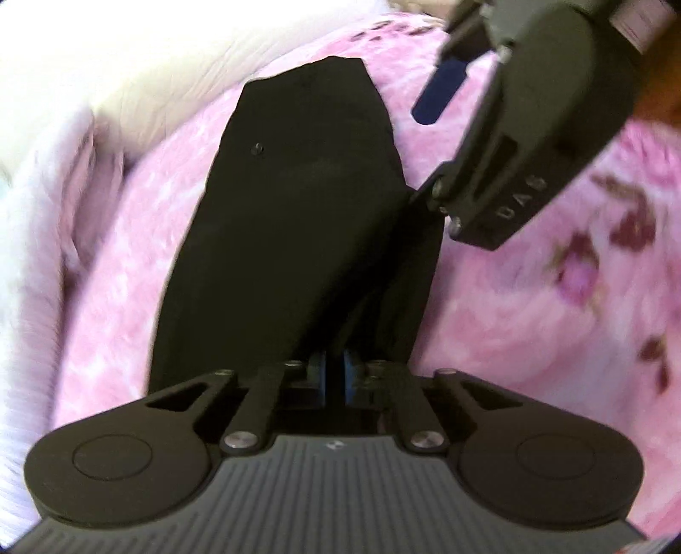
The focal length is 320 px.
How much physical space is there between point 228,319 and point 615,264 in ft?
0.81

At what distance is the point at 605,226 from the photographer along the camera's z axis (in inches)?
5.56

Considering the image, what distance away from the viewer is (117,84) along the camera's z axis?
568mm

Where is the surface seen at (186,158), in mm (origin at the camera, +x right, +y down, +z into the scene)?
(-308, -241, 547)

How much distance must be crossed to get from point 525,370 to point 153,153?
3.014ft

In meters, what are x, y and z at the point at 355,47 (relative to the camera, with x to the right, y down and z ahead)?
(0.024, -0.427, 0.472)

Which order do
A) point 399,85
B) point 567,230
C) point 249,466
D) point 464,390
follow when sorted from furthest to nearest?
point 399,85 > point 567,230 > point 464,390 > point 249,466

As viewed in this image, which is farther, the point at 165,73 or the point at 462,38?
the point at 165,73

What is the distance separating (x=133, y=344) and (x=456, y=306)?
339 millimetres

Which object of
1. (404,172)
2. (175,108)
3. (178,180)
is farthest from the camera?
(175,108)

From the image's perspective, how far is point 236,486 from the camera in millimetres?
47

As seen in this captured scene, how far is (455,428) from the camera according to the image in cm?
7.3

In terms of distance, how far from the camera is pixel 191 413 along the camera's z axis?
68mm

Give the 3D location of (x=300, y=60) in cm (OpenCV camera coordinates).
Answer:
(-8.8, -46.2, 55.3)

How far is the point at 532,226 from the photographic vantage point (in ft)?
0.55

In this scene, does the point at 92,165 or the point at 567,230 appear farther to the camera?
the point at 92,165

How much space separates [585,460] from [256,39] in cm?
88.6

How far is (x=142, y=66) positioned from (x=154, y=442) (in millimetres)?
913

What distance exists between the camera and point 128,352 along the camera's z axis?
11.99 inches

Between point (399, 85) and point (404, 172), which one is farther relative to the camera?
point (399, 85)

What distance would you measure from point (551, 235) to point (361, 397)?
145mm

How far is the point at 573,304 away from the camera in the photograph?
13.2 centimetres

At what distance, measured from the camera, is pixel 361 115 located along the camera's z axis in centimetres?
28.6
